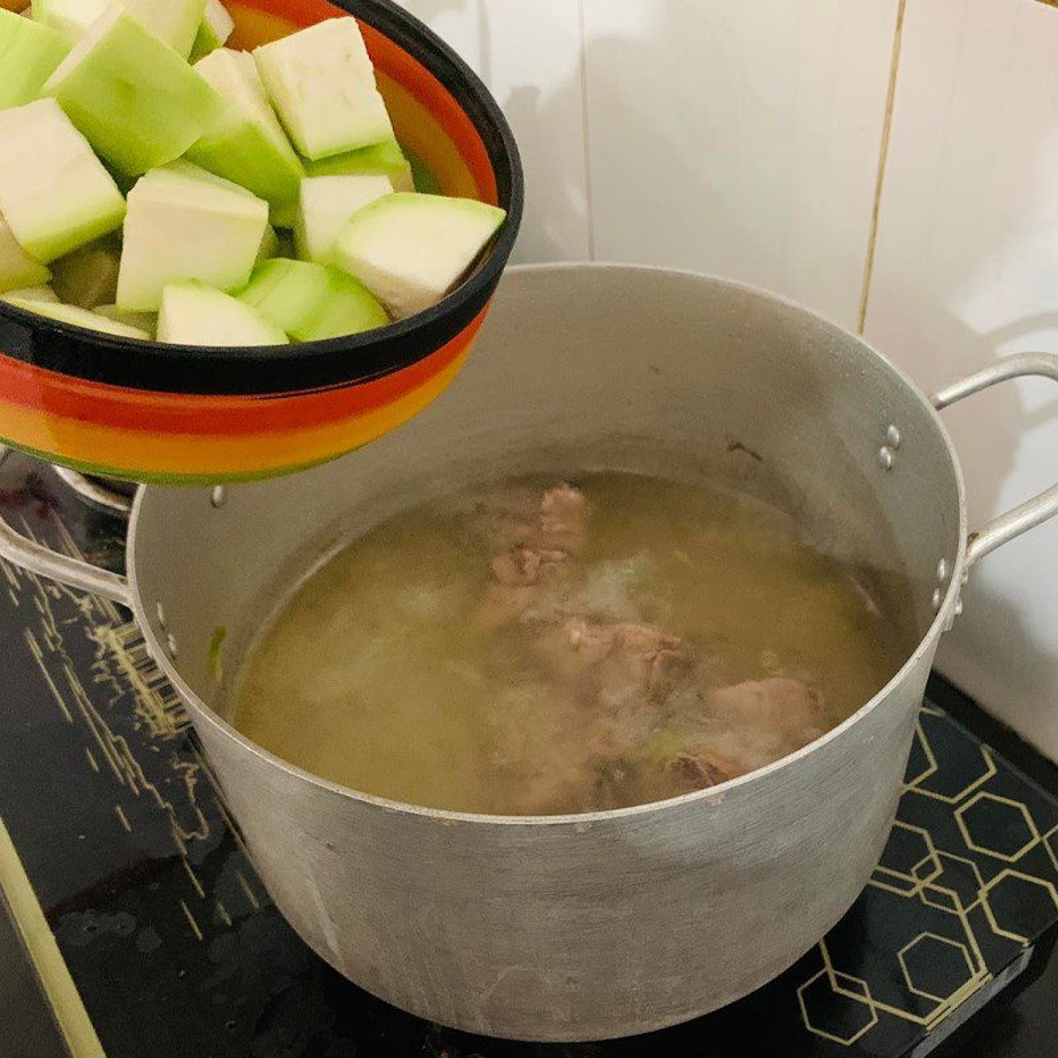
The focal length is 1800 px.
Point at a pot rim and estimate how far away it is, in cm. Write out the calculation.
Position in the image: (615, 811)
Edge pixels: (238, 745), (959, 487)
Size in the image = sqrt((959 - 238)^2 + (745 - 487)^2) = 766 px
Physical size: about 20.0 cm
Depth = focal length * physical size / size in the image = 1800 * 20.0 / 766 = 47.0 cm
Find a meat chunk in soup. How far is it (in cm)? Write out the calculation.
Position in the image: (612, 657)
Edge pixels: (533, 644), (685, 669)
Size in the image = sqrt((685 - 533)^2 + (669 - 644)^2) = 154 px
Physical size: about 5.2 cm
Depth = focal length * physical size / size in the image = 1800 * 5.2 / 154 = 60.8 cm
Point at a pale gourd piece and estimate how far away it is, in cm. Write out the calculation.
Position in the image: (415, 246)
Edge pixels: (343, 267), (505, 217)
Size in the image = sqrt((505 - 343)^2 + (267 - 217)^2) = 170 px
Physical size: about 4.7 cm
Depth = focal length * physical size / size in the image = 1800 * 4.7 / 170 = 49.8 cm
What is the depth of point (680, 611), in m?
0.64
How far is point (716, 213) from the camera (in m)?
0.65
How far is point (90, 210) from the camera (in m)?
0.48
